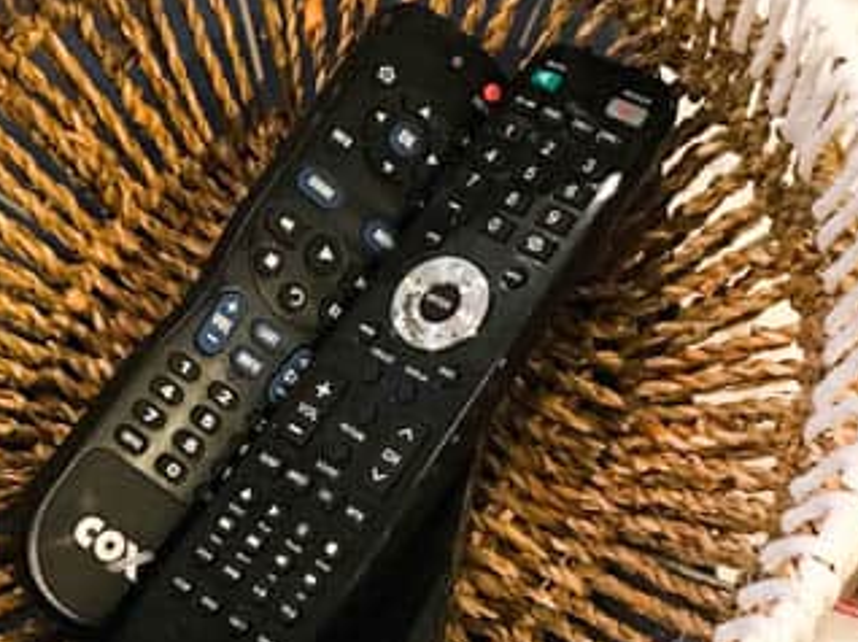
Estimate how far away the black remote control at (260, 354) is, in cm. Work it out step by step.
Edge pixels: (456, 29), (45, 605)
Physical size across the view ≈ 22.7 cm
Apparent size = √((456 − 45)² + (605 − 29)²) = 708 px
Focal length ≈ 1800 px
Depth = focal length × physical size ÷ apparent size = 1800 × 22.7 ÷ 708 = 57.7 cm
